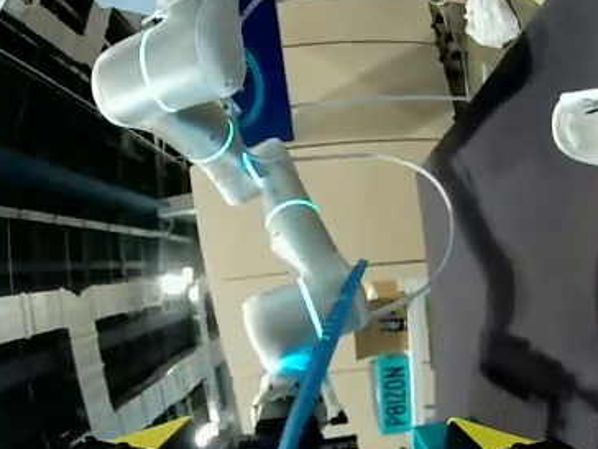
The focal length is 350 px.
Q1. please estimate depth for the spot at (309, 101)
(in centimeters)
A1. 227.5 cm

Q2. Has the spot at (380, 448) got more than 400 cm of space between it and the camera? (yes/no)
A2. no

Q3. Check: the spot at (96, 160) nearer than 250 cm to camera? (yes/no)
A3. no

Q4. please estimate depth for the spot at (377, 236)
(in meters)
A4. 2.218 m

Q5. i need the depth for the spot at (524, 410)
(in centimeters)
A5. 39.5 cm

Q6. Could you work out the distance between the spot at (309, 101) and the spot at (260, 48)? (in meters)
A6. 0.627 m

